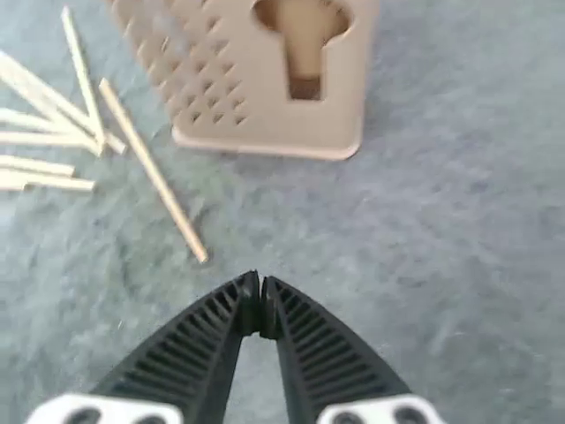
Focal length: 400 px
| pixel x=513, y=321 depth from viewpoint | 23.4 centimetres |
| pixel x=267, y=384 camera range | 22.8 centimetres |
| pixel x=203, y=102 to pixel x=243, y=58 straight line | 5.4 centimetres |
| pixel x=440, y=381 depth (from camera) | 22.2 centimetres |
